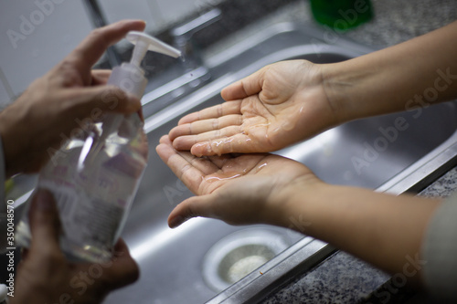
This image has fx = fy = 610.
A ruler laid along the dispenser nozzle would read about 1.9 inches.
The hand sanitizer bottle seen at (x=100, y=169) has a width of 2.8 inches.
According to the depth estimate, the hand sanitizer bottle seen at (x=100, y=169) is 19.7 inches from the camera.
